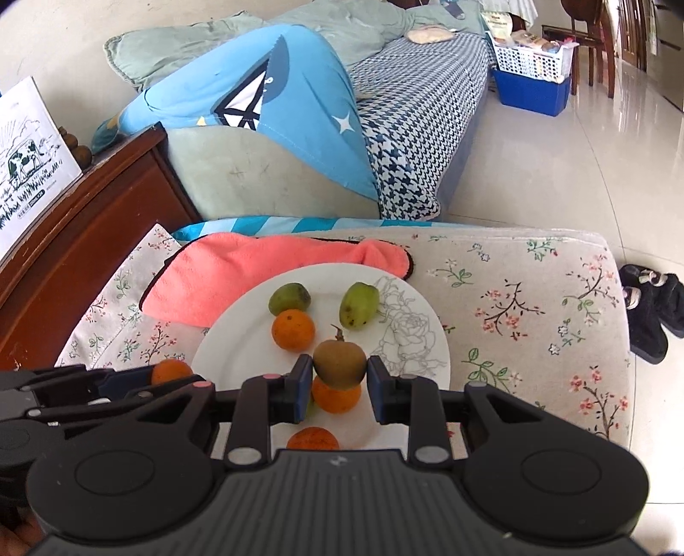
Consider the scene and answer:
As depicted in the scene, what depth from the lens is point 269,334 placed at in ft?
0.88

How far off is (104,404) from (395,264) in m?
0.24

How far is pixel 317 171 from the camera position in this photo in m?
0.34

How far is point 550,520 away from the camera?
0.03 meters

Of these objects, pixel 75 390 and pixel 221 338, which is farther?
pixel 221 338

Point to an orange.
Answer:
[336,396]

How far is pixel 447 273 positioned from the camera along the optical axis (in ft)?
0.88

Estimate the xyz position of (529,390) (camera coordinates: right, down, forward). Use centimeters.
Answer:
(13.0, 6.9, 17.9)

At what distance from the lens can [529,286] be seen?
0.764ft

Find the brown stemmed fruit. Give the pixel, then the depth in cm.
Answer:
(340,364), 13.4 cm

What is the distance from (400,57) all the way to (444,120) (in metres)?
0.48

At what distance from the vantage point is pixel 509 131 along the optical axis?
3.589 ft

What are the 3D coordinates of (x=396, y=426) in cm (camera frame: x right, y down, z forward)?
(3.7, 8.6, 18.3)

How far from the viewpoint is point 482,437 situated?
65 millimetres

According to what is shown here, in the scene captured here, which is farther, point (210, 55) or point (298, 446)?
point (210, 55)

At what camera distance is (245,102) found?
11.89 inches

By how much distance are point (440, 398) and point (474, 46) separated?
1.55 meters

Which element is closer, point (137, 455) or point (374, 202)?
point (137, 455)

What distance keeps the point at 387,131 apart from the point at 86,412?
0.43 m
